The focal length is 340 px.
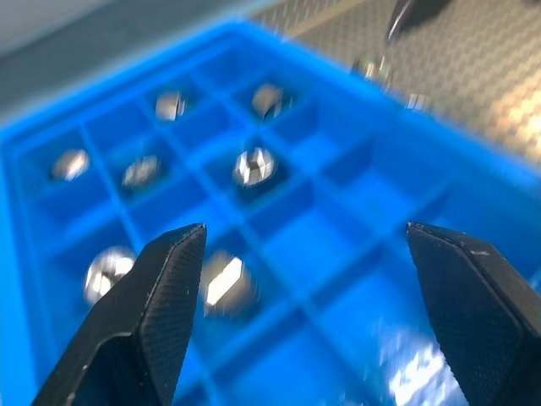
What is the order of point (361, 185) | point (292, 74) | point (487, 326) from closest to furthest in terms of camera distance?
point (487, 326), point (361, 185), point (292, 74)

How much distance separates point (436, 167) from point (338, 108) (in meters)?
0.08

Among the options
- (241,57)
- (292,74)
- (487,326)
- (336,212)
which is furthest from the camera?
(241,57)

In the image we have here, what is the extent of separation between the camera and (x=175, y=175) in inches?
8.44

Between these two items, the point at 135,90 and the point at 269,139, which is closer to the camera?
the point at 269,139

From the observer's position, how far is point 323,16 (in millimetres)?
402

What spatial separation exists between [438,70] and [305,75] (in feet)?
0.49

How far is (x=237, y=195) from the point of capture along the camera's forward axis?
218mm

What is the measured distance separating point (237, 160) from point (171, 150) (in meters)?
0.06

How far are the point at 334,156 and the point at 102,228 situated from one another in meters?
0.15

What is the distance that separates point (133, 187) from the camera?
0.746ft

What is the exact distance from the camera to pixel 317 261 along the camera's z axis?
18.7 centimetres

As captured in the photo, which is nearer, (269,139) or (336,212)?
(336,212)

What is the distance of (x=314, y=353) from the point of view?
0.516 ft

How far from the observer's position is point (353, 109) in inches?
8.36

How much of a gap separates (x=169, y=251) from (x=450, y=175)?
6.05 inches

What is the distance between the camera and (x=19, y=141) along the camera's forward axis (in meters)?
0.25

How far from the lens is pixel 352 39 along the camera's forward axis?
14.23 inches

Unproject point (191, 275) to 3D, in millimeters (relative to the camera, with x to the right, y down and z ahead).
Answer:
(-22, 19, 90)

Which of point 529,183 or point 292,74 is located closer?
point 529,183

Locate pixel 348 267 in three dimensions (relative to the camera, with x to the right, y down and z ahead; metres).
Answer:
(0.037, 0.030, 0.161)

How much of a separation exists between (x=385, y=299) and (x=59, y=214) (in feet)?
0.72

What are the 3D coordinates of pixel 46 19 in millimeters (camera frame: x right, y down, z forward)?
(-339, -283, 486)
